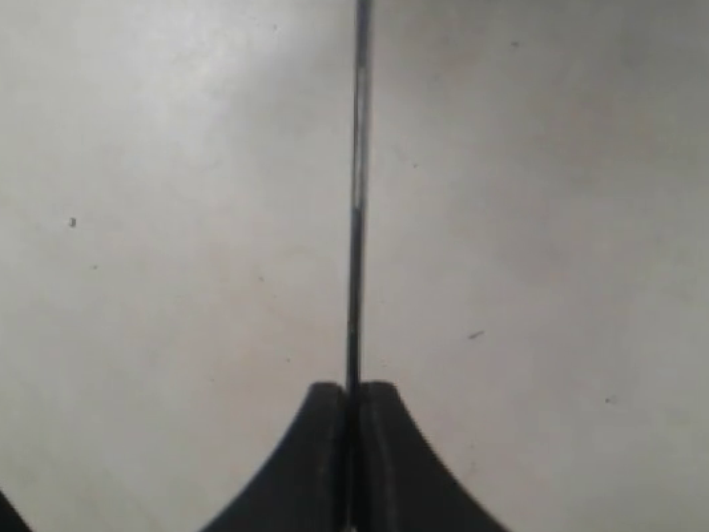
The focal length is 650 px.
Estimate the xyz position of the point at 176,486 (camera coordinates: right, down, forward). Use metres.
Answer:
(-0.063, 0.078, 0.235)

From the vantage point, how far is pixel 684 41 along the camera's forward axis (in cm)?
18.2

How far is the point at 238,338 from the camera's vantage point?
23.2cm

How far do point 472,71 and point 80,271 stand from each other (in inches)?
6.84

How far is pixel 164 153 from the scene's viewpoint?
25.8 centimetres

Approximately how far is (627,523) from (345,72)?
6.39 inches

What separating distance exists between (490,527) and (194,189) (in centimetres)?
19.9

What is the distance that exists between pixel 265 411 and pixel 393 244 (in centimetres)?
7.2

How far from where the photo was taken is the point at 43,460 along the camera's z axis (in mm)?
264

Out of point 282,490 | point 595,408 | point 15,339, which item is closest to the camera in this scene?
point 282,490

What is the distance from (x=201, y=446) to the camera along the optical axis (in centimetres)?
23.3

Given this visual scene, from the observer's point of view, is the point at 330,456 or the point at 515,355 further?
the point at 515,355

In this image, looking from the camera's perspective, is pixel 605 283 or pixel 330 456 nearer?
pixel 330 456

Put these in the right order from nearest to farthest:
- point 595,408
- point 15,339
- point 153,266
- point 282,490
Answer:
1. point 282,490
2. point 595,408
3. point 153,266
4. point 15,339

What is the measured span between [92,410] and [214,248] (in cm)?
8.2

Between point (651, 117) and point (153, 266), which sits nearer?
point (651, 117)

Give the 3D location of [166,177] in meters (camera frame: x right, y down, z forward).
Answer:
(-0.073, -0.034, 0.256)

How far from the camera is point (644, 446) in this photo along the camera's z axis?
0.17m

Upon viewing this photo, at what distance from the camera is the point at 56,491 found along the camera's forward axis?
259 millimetres

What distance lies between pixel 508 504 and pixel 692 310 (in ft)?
0.24

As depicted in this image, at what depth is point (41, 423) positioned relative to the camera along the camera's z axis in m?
0.27

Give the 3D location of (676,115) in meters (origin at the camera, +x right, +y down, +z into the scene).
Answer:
(0.088, -0.041, 0.180)

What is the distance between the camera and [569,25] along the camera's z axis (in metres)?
0.20
